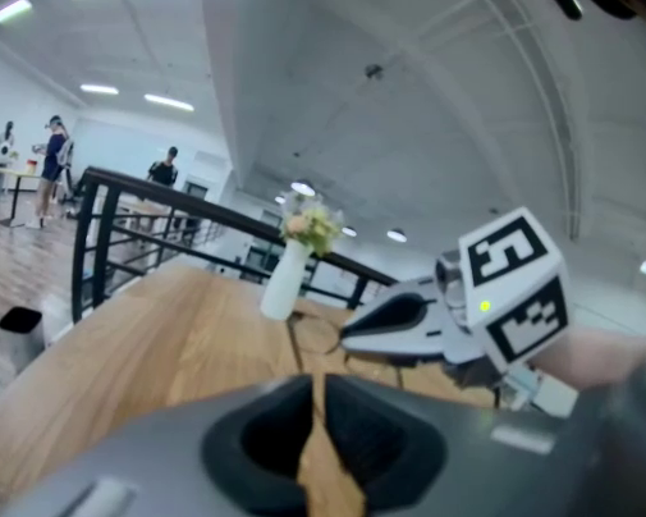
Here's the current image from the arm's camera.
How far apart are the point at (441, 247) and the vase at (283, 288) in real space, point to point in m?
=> 6.61
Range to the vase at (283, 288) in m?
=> 0.54
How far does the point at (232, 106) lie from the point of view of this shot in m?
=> 1.80
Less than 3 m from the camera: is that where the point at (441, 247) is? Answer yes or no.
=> no
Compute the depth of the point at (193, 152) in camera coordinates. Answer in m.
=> 3.95
